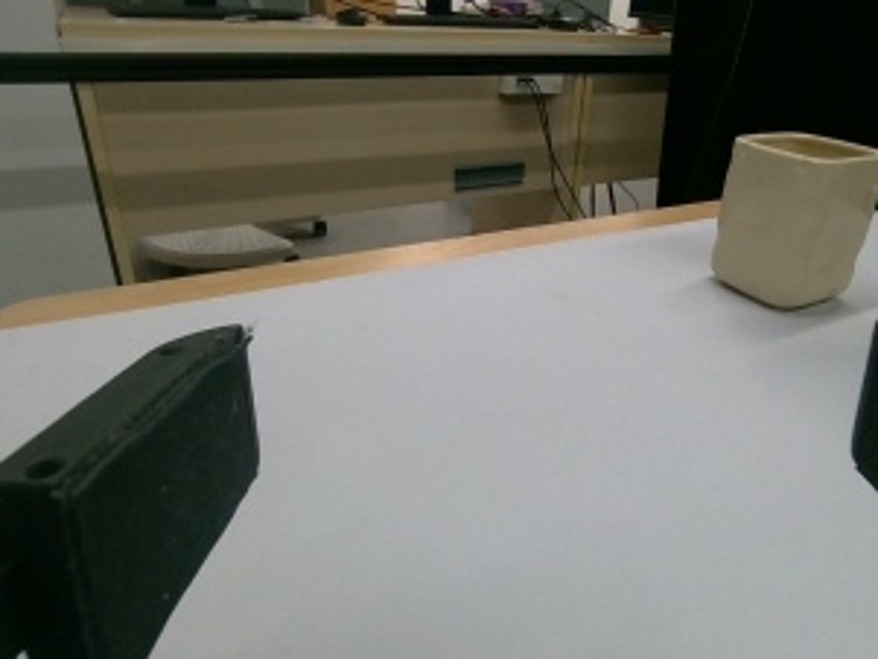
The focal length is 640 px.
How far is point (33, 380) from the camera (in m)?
0.328
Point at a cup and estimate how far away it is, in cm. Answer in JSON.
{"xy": [803, 185], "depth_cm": 40.5}
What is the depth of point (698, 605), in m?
0.223
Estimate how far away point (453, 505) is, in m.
0.262
